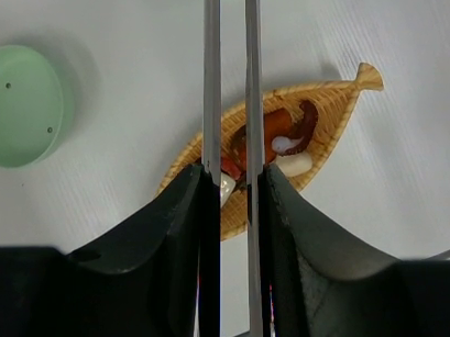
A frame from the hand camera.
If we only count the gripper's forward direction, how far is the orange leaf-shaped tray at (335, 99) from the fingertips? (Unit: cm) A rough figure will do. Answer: 19 cm
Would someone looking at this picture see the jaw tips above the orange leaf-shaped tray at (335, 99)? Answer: no
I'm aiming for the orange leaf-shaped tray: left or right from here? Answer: right
